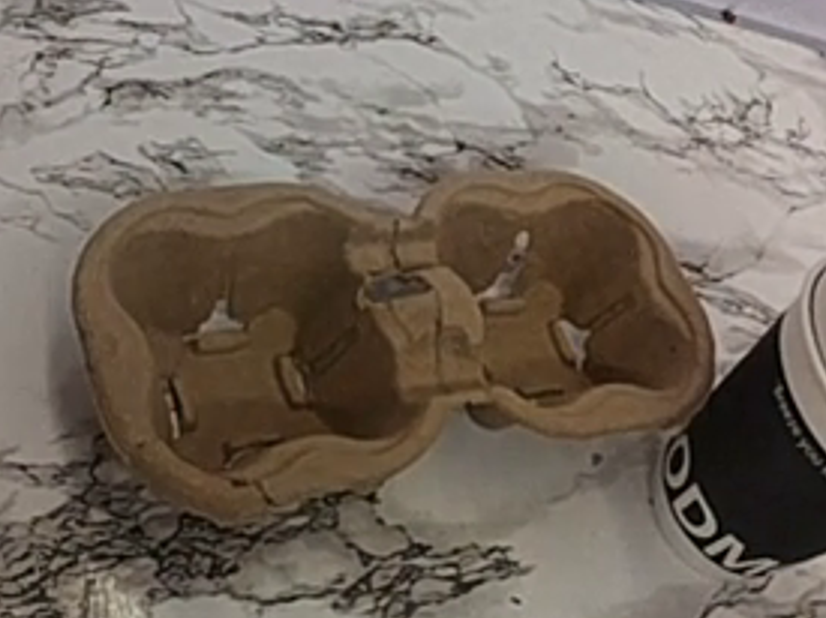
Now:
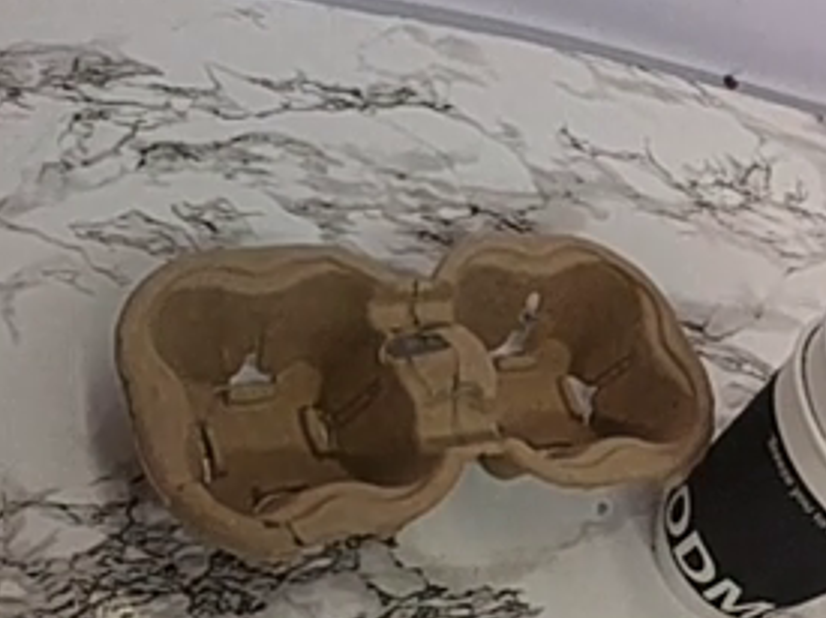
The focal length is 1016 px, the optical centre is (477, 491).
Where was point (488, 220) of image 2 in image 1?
[474, 157]
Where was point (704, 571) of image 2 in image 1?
[705, 526]
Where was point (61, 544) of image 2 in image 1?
[20, 507]
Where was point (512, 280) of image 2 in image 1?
[500, 219]
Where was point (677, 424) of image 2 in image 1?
[675, 370]
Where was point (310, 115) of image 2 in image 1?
[287, 49]
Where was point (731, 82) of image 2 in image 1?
[729, 16]
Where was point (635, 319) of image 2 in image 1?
[630, 259]
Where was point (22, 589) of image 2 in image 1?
out of view
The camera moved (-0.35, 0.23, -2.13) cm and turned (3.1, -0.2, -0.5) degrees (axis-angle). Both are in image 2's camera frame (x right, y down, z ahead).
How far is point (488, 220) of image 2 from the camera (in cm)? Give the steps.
Same point in image 1: (474, 157)
Lens distortion: too large to triangulate
Estimated depth: about 44.0 cm
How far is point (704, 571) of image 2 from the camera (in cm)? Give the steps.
Same point in image 1: (705, 526)
Lens distortion: small
Corrected for the turn = (705, 526) rotated by (-3.1, 0.2, 0.5) degrees = (709, 583)
Shift in y = 583 - 571 = 12 px
Pixels from centre = 583 - 491 = 92 px
Depth = (focal length * move down - pixels from centre * move ahead) / shift = (1016 * 0.23 - 92 * (-2.13)) / 12 = (233.68 - (-195.96)) / 12 = 429.64 / 12 = 35.8 cm
